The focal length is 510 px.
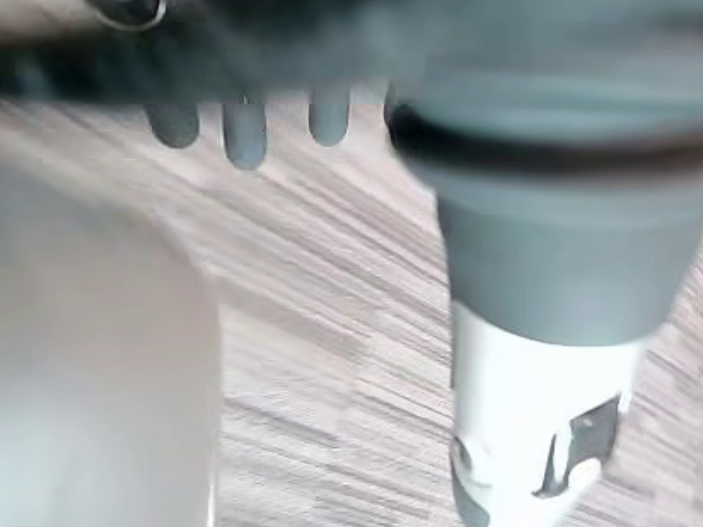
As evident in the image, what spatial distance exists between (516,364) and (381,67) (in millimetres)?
73

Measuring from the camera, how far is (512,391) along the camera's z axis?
0.404ft

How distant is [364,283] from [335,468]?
226 mm

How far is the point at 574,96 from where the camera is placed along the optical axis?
2.83 inches

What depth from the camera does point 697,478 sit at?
3.504ft

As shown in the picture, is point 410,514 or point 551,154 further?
point 410,514

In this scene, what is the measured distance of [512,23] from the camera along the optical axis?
2.65 inches

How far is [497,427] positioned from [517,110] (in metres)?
0.09

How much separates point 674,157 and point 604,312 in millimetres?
31

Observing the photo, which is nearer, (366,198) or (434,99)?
(434,99)

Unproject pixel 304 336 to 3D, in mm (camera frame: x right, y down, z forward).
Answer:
(-57, 86, 607)

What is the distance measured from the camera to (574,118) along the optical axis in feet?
0.25

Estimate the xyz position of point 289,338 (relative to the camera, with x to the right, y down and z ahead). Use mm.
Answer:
(-74, 87, 596)

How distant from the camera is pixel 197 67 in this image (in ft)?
0.31

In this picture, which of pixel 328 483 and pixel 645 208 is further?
pixel 328 483

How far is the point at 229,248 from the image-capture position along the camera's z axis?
0.56m

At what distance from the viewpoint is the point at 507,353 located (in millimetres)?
117

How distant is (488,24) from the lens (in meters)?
0.07

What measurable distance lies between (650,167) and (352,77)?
0.05 meters

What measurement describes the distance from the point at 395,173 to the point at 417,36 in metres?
0.64

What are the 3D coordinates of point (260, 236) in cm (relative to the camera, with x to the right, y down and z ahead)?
(-10.5, -3.2, 58.2)
